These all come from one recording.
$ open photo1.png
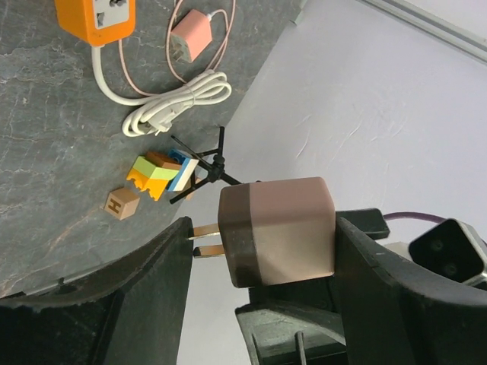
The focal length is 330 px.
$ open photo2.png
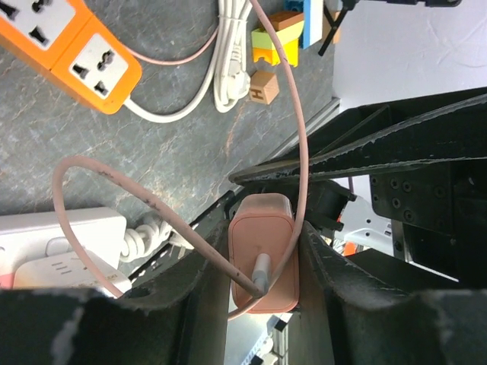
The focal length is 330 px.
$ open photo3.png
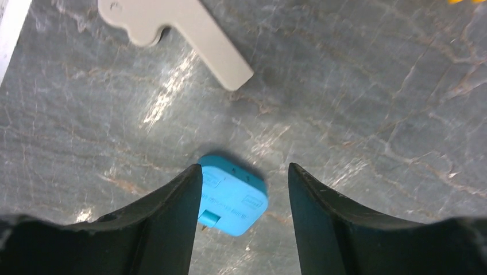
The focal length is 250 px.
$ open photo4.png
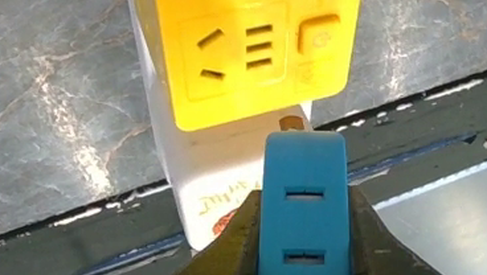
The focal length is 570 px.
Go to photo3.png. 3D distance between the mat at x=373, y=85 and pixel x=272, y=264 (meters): 0.19
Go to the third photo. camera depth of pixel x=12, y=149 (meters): 0.19
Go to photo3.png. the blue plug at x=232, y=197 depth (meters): 0.19
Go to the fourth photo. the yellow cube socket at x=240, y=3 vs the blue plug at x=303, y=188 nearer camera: blue plug
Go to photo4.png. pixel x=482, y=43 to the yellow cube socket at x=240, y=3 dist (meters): 0.25
